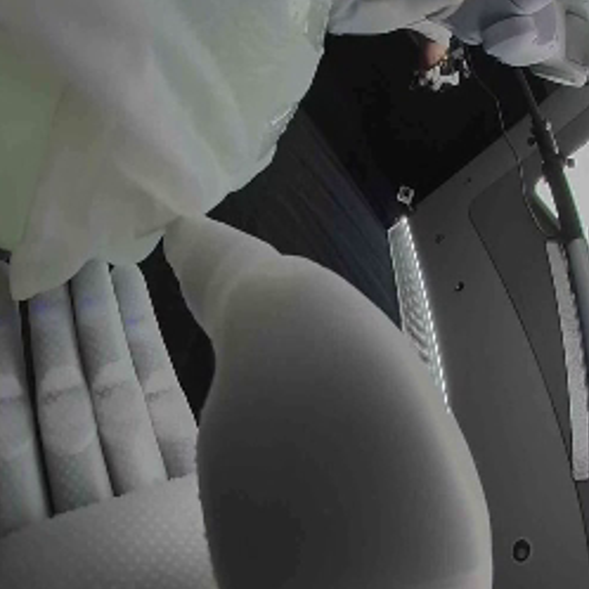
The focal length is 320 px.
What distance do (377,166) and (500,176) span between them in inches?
38.06

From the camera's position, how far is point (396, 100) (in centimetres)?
226.0

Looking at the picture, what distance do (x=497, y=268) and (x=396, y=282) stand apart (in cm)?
73.6

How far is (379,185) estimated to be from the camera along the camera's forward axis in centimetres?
260.9

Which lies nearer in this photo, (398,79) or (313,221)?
(313,221)

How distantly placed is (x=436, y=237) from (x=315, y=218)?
1229 millimetres

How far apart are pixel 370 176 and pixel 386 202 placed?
24.3 cm

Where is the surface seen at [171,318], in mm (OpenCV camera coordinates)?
(-282, 42, 695)

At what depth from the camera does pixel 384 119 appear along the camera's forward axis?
2.35m

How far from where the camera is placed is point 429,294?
209.0 cm

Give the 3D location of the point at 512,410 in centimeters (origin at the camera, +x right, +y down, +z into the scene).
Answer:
(107.4, 41.5, 134.2)

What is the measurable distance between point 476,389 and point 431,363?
0.958 ft

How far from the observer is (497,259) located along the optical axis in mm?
1836

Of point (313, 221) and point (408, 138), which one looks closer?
point (313, 221)

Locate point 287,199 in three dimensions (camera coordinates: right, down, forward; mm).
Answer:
(-26, -333, 1390)

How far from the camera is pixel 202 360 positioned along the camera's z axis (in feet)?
2.39

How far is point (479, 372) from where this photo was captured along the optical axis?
1.57 m

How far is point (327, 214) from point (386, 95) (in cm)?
114.8

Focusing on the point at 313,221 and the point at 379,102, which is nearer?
the point at 313,221

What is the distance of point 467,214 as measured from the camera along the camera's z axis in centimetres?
220.9

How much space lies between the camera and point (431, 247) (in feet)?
7.56
